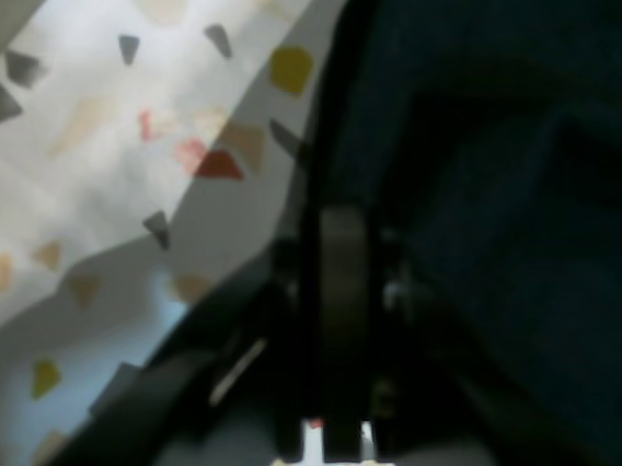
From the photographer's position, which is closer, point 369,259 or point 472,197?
point 369,259

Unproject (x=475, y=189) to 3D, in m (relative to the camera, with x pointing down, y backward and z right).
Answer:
(-0.011, -0.153, 0.042)

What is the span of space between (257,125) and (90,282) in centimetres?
5.3

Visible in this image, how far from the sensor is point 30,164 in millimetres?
129

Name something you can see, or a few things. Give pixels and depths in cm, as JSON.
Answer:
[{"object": "table", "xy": [78, 166], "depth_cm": 13.2}]

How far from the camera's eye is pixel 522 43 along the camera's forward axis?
168 millimetres

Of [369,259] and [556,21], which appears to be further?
[556,21]

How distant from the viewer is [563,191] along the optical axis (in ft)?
0.528

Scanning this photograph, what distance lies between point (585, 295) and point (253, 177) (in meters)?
0.097

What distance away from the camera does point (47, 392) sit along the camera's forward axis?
4.93 inches

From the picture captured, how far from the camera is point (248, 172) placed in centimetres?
14.4

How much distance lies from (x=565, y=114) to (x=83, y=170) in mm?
121

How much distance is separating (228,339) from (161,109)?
0.073 m

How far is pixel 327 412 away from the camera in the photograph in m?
0.100

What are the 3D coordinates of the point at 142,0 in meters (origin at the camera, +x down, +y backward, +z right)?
(-0.052, -0.141, -0.038)

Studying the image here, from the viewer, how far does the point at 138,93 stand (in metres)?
0.138

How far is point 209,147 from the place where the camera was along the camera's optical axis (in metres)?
0.142
